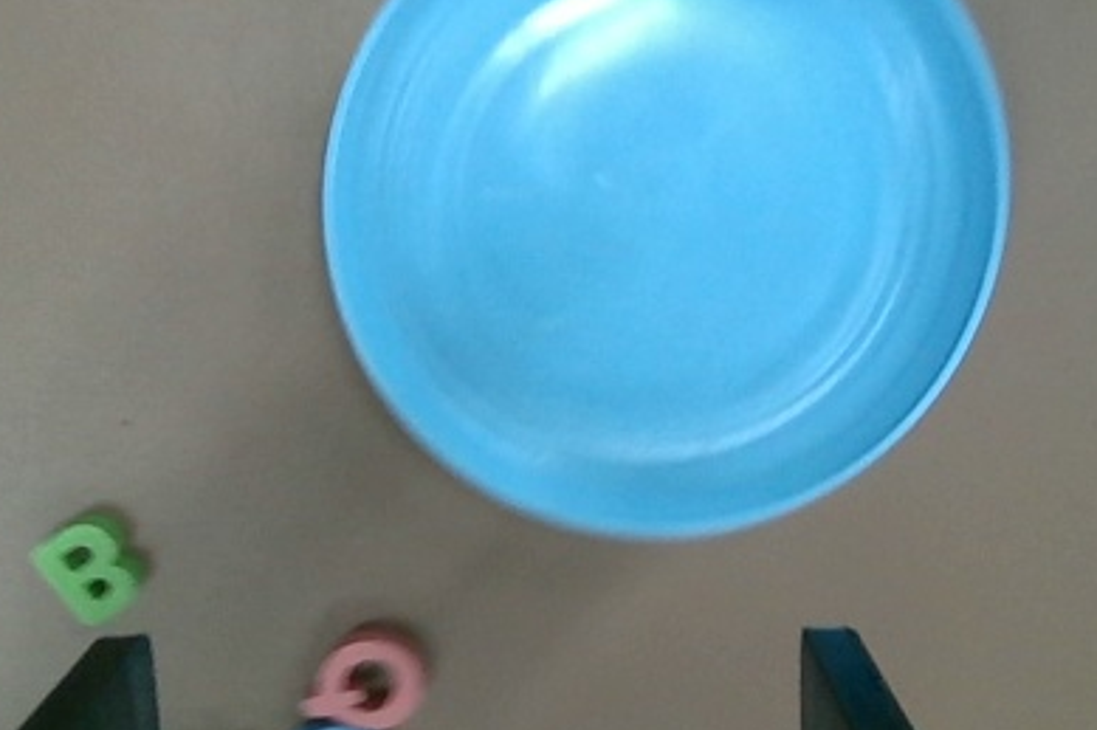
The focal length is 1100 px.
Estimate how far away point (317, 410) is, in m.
0.343
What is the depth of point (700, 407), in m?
0.345
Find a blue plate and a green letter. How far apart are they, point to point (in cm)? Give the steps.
Blue plate: pixel (666, 164), depth: about 33.2 cm
Green letter: pixel (88, 567), depth: about 34.0 cm
Gap in the image plane: about 21.9 cm
Depth gap = 34.0 - 33.2 = 0.8 cm
Straight-line distance = sqrt(gap in the image plane^2 + depth gap^2) = sqrt(21.9^2 + 0.8^2) = 21.9 cm
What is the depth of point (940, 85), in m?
0.319
